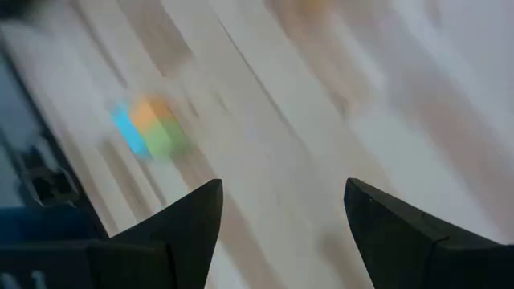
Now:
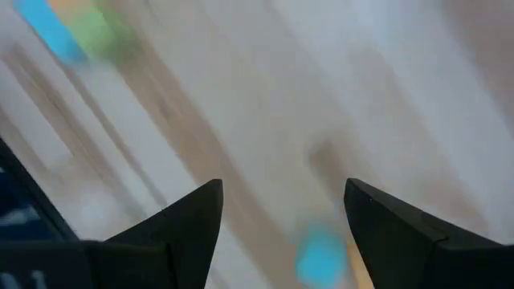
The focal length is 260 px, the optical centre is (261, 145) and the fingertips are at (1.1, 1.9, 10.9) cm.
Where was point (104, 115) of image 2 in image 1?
[163, 197]
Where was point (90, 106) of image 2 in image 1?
[154, 190]
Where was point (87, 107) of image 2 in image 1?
[151, 190]
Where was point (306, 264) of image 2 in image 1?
out of view
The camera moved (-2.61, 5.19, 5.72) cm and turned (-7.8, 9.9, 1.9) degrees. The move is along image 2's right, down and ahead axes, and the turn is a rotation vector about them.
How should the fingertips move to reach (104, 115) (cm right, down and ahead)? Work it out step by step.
Same point in image 1: (163, 197)
Lens distortion: small
Without the rotation = (163, 197) rotated by (7.8, -9.9, -1.9) degrees = (111, 168)
Disparity in y = 168 − 115 = 53 px
Pixels from centre = 168 − 145 = 23 px
Depth = (focal length × move down − pixels from centre × move ahead) / disparity = (260 × 5.19 − 23 × 5.72) / 53 = (1349.4 − 131.56) / 53 = 1217.84 / 53 = 23.0 cm
Right of the camera ≈ -14.0 cm
Down from the camera ≈ -2.8 cm
Offset = (right, down, depth) − fingertips = (-14.0, -2.8, 23.0) − (1.1, 1.9, 10.9) = (-15.1, -4.7, 12.1) cm
Between the fingers? no
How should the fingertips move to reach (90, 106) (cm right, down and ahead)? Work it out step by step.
Same point in image 1: (154, 190)
Lens distortion: small
Without the rotation = (154, 190) rotated by (7.8, -9.9, -1.9) degrees = (100, 161)
Disparity in y = 161 − 106 = 55 px
Pixels from centre = 161 − 145 = 16 px
Depth = (focal length × move down − pixels from centre × move ahead) / disparity = (260 × 5.19 − 16 × 5.72) / 55 = (1349.4 − 91.52) / 55 = 1257.88 / 55 = 22.9 cm
Right of the camera ≈ -15.2 cm
Down from the camera ≈ -3.5 cm
Offset = (right, down, depth) − fingertips = (-15.2, -3.5, 22.9) − (1.1, 1.9, 10.9) = (-16.3, -5.4, 12.0) cm
Between the fingers? no
